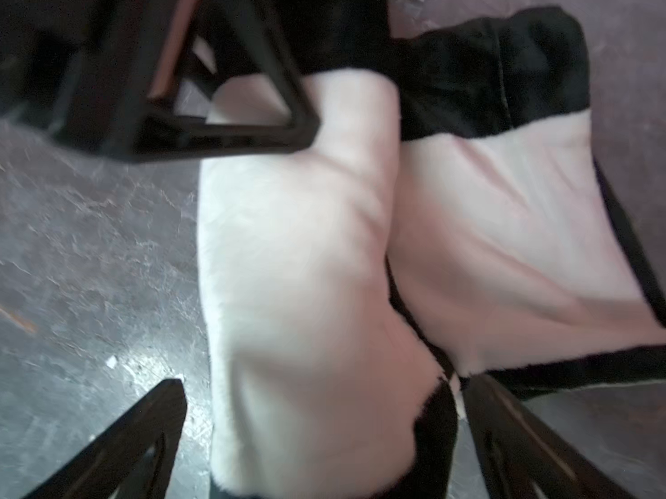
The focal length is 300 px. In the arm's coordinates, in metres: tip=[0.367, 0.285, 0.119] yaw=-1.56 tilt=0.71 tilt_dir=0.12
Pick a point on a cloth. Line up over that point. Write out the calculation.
Cloth: at (515, 239)
Going straight down, the gripper lands at: (325, 390)
Error right in the image ≈ 0.107 m
Error up in the image ≈ 0.064 m
Image right, in the arm's axes = (cos(yaw), sin(yaw)) = (cos(-1.56), sin(-1.56)) = (0.011, -1.000)
Image up, in the arm's axes = (-sin(yaw), cos(yaw)) = (1.000, 0.011)
Move = error right · image right + error up · image up = 0.107 · (0.011, -1.000) + 0.064 · (1.000, 0.011) = (0.065, -0.106) m
New position = tip + move = (0.367, 0.285) + (0.065, -0.106) = (0.432, 0.179) m
Distance to move = √(0.065² + (-0.106)²) = 0.124 m
Already lined up (within 0.02 m)? 0.124 ≥ 0.02, so no
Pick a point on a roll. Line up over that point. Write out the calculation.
Roll: at (306, 262)
Going straight down, the gripper lands at: (325, 390)
Error right in the image ≈ -0.009 m
Error up in the image ≈ 0.042 m
Image right, in the arm's axes = (cos(yaw), sin(yaw)) = (cos(-1.56), sin(-1.56)) = (0.011, -1.000)
Image up, in the arm's axes = (-sin(yaw), cos(yaw)) = (1.000, 0.011)
Move = error right · image right + error up · image up = -0.009 · (0.011, -1.000) + 0.042 · (1.000, 0.011) = (0.042, 0.009) m
New position = tip + move = (0.367, 0.285) + (0.042, 0.009) = (0.409, 0.294) m
Distance to move = √(0.042² + 0.009²) = 0.043 m
Already lined up (within 0.02 m)? 0.043 ≥ 0.02, so no
